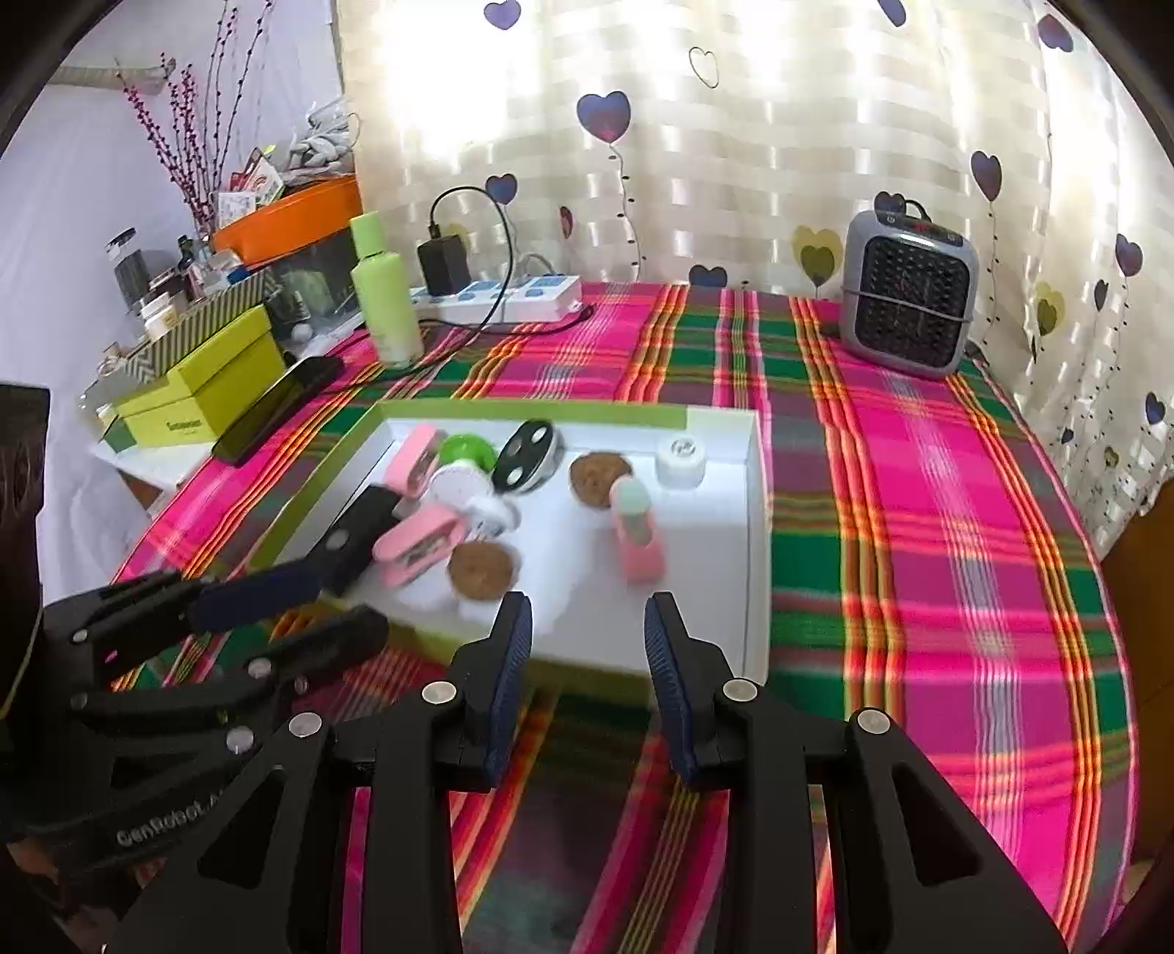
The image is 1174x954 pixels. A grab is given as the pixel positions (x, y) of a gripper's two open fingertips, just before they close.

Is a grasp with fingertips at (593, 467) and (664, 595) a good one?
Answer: Yes

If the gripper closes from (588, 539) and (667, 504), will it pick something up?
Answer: Yes

